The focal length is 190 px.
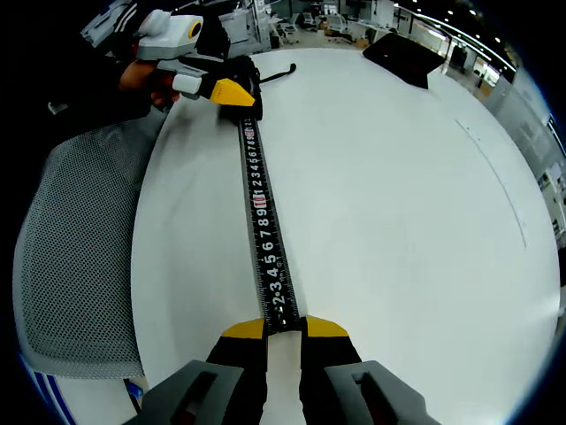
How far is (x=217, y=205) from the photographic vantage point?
0.558 feet

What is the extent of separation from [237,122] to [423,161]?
24.2 cm

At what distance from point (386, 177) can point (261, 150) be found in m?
0.13

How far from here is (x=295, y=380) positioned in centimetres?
10.7

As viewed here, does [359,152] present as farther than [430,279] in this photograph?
Yes

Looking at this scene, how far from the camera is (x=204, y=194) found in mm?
177

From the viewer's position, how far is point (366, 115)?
0.21 meters

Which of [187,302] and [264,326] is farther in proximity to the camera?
[187,302]

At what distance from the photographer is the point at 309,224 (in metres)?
0.15

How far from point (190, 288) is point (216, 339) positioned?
0.162 ft

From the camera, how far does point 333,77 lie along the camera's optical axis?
26.2 centimetres

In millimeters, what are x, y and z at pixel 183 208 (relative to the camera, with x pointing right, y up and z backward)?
(-106, 17, -173)

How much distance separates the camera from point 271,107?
0.23 m

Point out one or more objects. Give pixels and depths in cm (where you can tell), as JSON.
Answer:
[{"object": "thin numbered blade", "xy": [261, 213], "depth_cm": 14.4}, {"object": "grey mesh chair", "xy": [75, 258]}]

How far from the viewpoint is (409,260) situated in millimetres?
135

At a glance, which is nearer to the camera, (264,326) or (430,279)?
(264,326)

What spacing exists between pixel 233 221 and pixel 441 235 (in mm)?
204

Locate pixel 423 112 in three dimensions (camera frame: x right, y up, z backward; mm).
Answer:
(240, 196, -216)
